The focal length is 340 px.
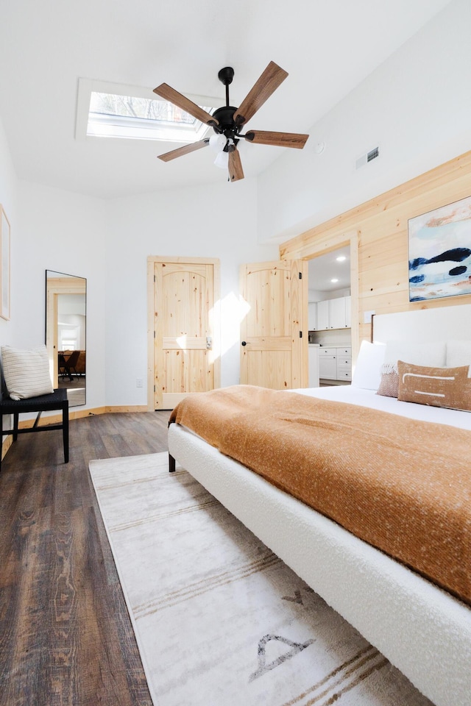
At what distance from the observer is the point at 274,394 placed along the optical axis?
7.00ft

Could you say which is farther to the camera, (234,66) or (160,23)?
(234,66)

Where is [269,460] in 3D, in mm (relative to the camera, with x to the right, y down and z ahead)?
(132, 412, 1294)

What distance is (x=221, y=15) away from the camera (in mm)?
2320

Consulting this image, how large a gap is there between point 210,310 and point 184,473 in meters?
2.97

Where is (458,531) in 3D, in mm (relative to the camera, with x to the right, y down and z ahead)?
(452, 362, 682)

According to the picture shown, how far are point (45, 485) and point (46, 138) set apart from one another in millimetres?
3211

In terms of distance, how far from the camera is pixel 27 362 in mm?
2850

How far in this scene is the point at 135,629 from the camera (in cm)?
106

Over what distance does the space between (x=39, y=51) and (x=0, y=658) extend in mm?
3401

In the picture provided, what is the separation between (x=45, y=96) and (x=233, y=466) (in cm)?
331

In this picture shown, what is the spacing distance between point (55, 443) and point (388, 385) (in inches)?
116

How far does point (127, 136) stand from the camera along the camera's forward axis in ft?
11.3

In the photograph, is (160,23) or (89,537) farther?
(160,23)

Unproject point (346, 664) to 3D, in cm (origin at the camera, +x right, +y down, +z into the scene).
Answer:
(31, 86, 93)

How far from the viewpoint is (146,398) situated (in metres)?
4.75

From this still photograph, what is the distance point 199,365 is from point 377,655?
409 cm

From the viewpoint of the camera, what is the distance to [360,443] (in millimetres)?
1112

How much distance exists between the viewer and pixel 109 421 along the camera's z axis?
13.5ft

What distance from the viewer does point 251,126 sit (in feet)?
11.8

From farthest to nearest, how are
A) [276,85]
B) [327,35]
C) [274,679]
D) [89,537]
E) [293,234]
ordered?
[293,234]
[327,35]
[276,85]
[89,537]
[274,679]

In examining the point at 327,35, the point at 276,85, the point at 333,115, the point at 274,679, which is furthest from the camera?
the point at 333,115

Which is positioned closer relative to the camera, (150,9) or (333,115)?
(150,9)
